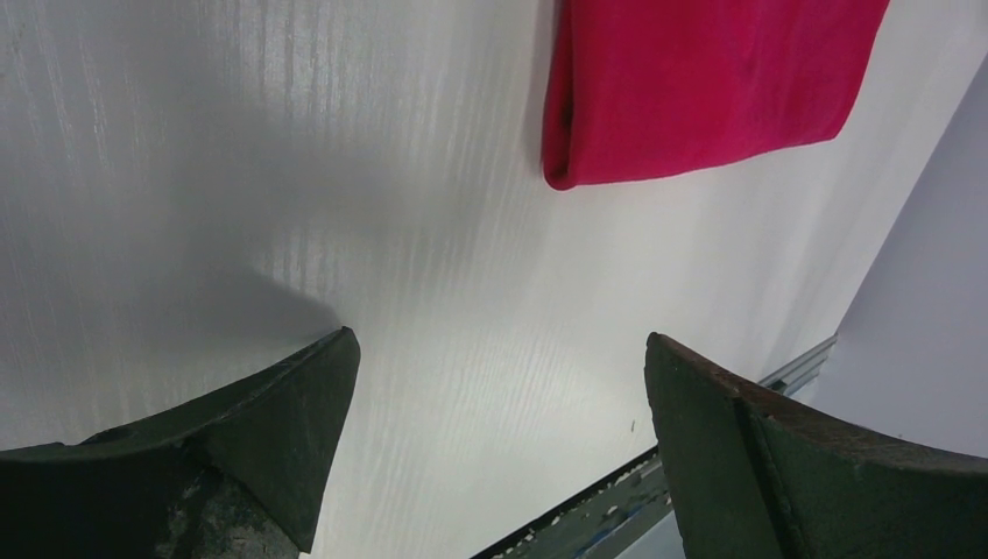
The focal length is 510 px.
forward distance from the gripper tips along the approach axis to the red cloth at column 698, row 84:
10 cm
the red cloth left or right of hand:
right
